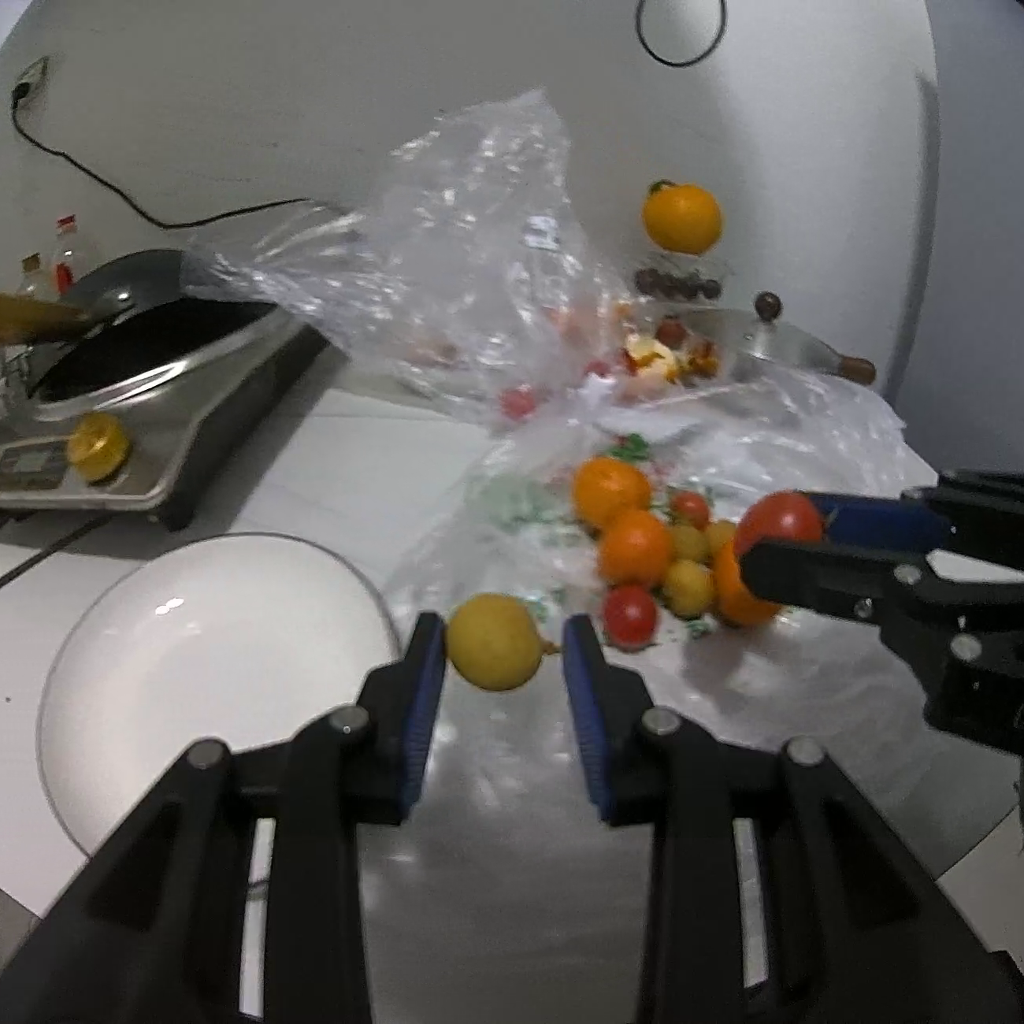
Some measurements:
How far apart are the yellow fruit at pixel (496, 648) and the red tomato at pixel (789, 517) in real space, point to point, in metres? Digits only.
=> 0.088
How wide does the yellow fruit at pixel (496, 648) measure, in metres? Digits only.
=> 0.023
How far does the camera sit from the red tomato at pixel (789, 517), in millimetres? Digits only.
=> 118
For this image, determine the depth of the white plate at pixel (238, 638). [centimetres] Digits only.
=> 19.9
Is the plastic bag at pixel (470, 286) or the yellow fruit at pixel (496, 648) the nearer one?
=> yellow fruit
